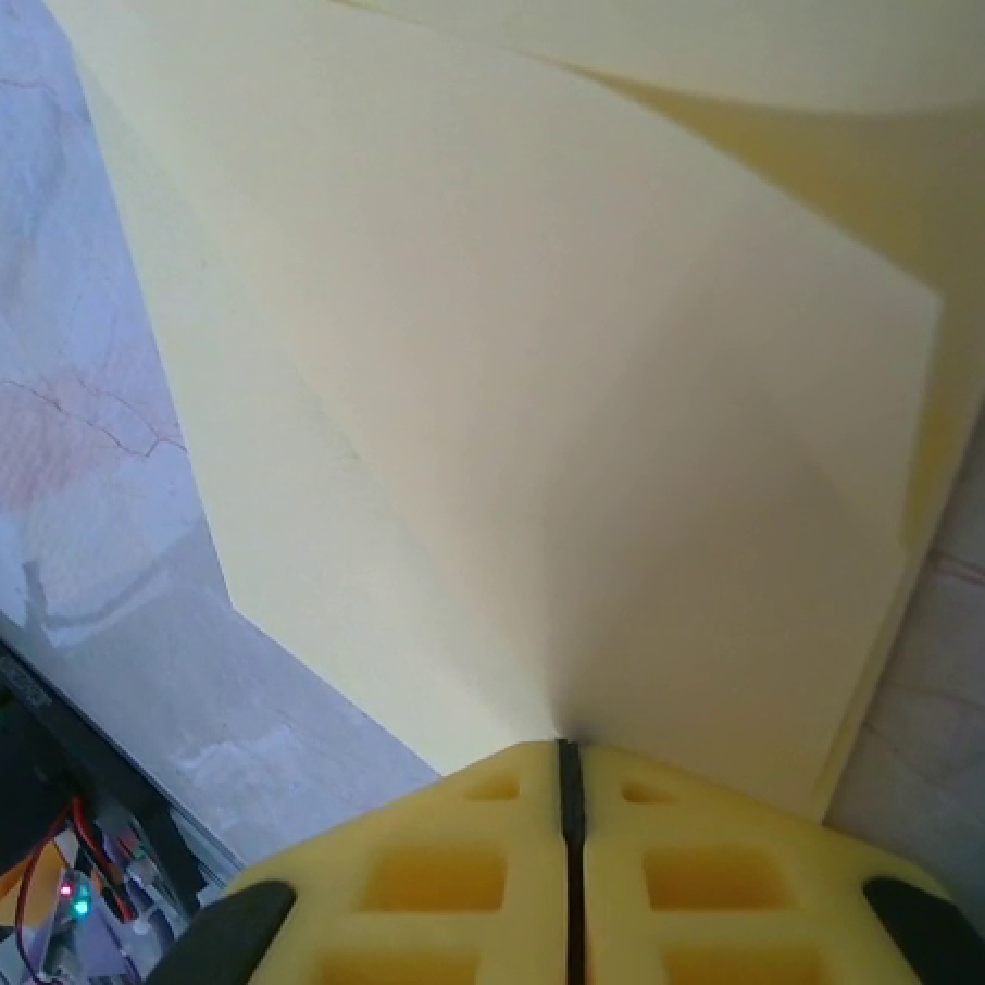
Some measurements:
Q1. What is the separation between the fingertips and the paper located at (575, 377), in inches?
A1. 2.0

